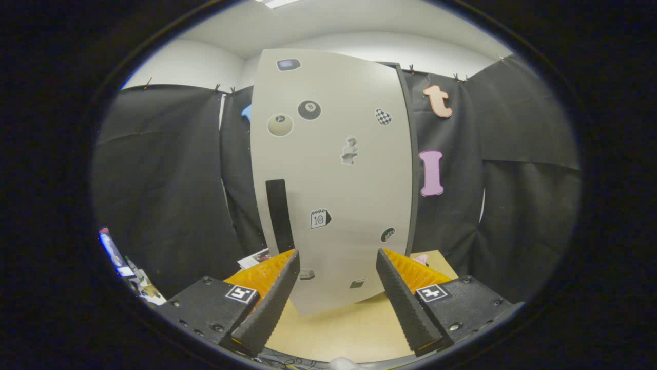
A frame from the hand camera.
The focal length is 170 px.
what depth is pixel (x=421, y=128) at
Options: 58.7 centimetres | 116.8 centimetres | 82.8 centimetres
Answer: 82.8 centimetres
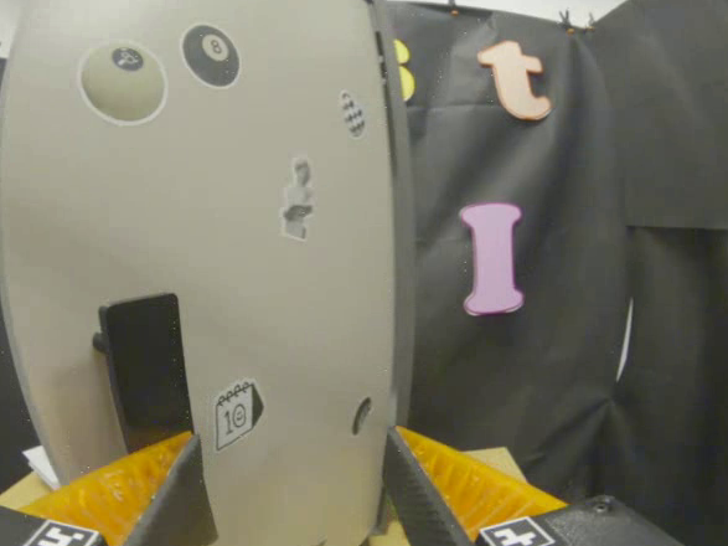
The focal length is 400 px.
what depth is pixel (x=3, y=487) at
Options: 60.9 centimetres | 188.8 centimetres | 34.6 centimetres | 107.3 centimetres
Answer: 60.9 centimetres
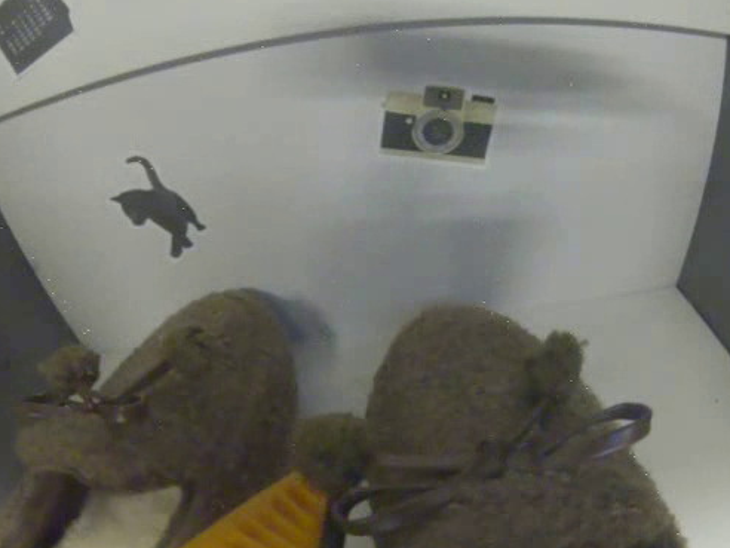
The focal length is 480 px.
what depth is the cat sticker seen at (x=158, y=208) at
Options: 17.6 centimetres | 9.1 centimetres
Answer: 17.6 centimetres
